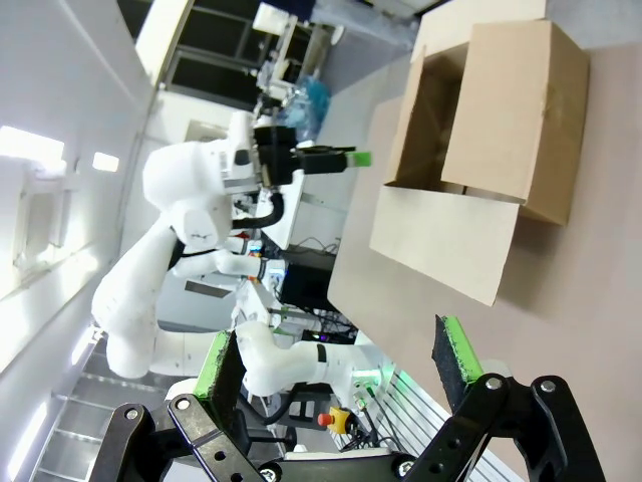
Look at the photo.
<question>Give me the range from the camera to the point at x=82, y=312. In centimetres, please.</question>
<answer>~372.0 centimetres</answer>
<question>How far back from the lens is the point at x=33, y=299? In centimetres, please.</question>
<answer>~236.5 centimetres</answer>
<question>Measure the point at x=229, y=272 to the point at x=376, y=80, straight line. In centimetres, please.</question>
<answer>~213.1 centimetres</answer>
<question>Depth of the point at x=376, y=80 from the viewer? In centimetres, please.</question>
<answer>~296.0 centimetres</answer>
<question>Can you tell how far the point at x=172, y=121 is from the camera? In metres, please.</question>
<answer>~5.448 metres</answer>
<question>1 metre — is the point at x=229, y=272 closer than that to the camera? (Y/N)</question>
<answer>N</answer>
